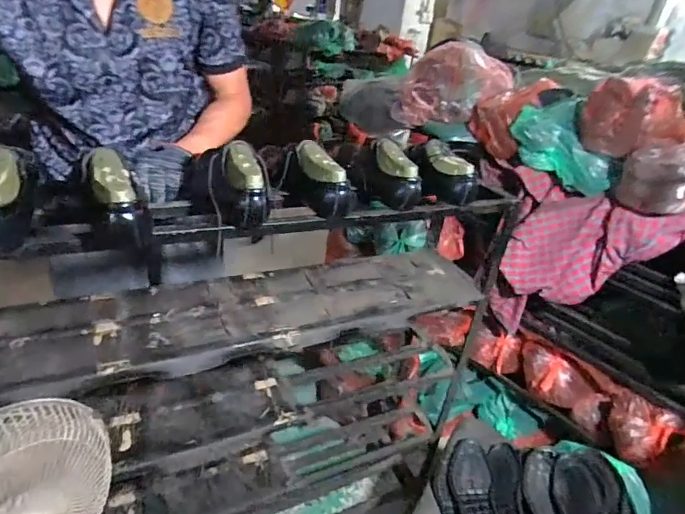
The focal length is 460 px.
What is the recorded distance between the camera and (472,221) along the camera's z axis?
4.872ft

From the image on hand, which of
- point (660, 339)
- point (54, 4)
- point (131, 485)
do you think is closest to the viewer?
point (54, 4)

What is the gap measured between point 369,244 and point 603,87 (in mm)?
853

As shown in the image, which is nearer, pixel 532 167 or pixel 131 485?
pixel 131 485

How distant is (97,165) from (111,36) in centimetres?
33.6

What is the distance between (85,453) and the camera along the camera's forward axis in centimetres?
49.5

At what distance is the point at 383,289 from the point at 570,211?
0.57 meters

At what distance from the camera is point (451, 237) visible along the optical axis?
1.54m

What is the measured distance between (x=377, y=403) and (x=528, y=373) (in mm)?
503

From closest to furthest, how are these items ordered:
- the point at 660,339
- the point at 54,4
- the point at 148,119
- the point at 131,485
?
1. the point at 54,4
2. the point at 148,119
3. the point at 131,485
4. the point at 660,339

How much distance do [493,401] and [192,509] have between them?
1039mm

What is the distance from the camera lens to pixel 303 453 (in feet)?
5.01

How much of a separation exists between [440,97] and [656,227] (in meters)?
0.67

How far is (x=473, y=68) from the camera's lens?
1411 mm

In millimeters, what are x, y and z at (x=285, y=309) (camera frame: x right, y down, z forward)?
(-116, 106, 911)

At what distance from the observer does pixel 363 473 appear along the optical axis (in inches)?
58.14

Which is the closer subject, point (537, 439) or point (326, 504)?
point (326, 504)

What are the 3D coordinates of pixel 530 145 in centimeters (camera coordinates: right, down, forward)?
(48.5, -29.0, 119.6)

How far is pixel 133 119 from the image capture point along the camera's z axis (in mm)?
843

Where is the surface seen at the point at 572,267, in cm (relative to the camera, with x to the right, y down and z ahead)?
(59.9, 2.7, 120.7)

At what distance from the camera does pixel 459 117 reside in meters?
1.37

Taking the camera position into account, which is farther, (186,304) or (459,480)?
(459,480)

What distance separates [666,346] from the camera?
1259mm
